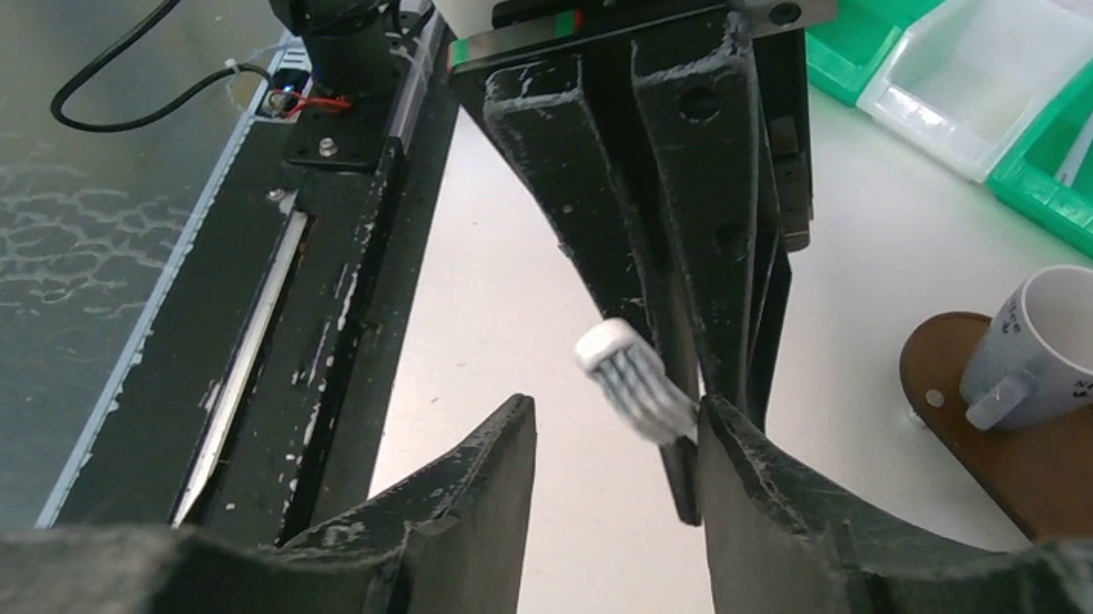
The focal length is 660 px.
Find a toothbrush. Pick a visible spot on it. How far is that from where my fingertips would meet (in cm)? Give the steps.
Where the fingertips would meet: at (617, 408), depth ≈ 14.9 cm
Toothbrush: at (620, 363), depth ≈ 10.2 cm
Ahead = object depth - fingertip depth = 10.2 - 14.9 = -4.7 cm
Right of the fingertips ≈ 0.1 cm
Down from the fingertips ≈ -1.2 cm
Total distance = sqrt(ahead^2 + right^2 + down^2) = sqrt((-4.7)^2 + 0.1^2 + (-1.2)^2) = 4.9 cm
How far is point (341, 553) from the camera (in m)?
0.07
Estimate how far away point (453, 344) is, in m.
0.43
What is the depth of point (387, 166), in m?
0.51
